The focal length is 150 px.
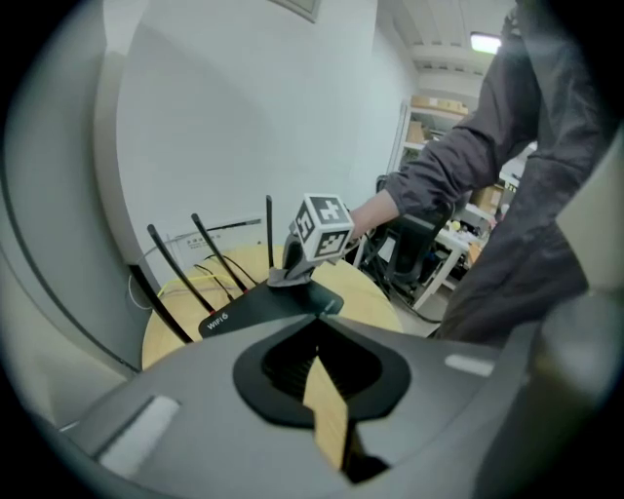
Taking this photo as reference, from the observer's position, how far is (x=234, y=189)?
0.405 metres

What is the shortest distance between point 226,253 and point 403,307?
4.930 feet

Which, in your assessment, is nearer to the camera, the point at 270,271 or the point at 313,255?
the point at 313,255

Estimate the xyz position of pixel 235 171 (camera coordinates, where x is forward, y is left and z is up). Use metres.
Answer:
(0.380, 0.235, 0.228)

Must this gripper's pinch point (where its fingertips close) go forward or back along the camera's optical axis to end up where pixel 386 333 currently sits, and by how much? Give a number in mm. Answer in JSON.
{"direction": "back", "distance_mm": 37}

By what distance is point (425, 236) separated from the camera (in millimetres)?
715

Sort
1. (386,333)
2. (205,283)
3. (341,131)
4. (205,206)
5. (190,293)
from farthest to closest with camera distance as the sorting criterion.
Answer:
(341,131) → (205,206) → (205,283) → (190,293) → (386,333)

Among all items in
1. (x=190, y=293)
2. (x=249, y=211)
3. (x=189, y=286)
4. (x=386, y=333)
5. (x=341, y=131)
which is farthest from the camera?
(x=341, y=131)

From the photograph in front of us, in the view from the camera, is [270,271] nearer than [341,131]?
Yes

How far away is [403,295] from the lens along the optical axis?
3.950 ft

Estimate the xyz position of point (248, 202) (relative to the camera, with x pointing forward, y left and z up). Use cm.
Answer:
(45.4, 21.9, 15.1)

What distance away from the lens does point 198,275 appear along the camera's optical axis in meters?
0.340

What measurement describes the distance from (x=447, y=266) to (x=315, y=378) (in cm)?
125.9

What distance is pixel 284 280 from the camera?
319mm

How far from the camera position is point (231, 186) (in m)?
0.394

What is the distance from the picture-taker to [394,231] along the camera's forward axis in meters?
0.836

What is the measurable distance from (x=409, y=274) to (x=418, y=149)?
1573mm

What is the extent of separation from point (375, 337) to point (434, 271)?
4.092 feet

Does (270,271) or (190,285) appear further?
(270,271)

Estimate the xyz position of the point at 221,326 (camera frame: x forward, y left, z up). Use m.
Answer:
(0.205, 0.155, -0.134)

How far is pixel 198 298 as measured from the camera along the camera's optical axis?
0.201 m

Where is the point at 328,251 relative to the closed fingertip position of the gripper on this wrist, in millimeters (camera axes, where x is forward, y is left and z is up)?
(121, -14, 46)

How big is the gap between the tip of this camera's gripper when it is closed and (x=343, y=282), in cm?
30.4

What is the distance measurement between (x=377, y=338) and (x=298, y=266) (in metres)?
0.232

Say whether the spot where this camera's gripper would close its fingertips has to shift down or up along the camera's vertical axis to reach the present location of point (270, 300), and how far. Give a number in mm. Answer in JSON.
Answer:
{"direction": "down", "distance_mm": 52}

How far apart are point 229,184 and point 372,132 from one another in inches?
43.61

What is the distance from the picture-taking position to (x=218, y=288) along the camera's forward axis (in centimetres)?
32.1
